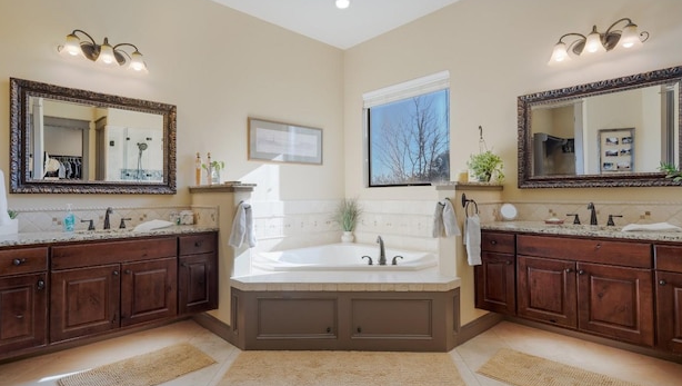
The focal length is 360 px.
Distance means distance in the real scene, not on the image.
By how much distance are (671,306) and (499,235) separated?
111cm

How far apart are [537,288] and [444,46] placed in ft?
8.71

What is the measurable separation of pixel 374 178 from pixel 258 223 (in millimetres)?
1644

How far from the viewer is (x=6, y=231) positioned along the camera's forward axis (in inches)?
99.2

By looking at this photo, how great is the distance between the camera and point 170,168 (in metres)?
3.45

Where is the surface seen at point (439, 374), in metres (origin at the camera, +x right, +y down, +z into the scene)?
(0.66, 1.21, 2.45)

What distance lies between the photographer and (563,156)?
126 inches

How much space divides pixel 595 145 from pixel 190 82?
3.74 m

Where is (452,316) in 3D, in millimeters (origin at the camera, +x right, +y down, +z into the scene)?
(866, 957, 2836)

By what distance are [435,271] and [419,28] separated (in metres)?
2.81

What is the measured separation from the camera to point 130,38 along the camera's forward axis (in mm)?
3267

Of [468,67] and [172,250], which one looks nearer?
[172,250]

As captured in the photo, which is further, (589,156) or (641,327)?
(589,156)

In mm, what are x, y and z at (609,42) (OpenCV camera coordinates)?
(2152, -1204, 2938)

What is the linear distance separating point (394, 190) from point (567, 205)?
1.84 m

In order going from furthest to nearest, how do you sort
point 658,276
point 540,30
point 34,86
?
1. point 540,30
2. point 34,86
3. point 658,276

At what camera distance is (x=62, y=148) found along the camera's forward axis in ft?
9.54

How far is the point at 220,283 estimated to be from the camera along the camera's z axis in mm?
3135

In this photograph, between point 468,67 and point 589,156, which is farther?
point 468,67

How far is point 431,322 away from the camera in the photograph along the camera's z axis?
2.78 metres

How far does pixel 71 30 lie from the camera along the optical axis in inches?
117

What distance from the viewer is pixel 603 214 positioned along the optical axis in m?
3.02

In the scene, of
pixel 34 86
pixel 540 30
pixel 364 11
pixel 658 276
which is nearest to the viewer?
pixel 658 276
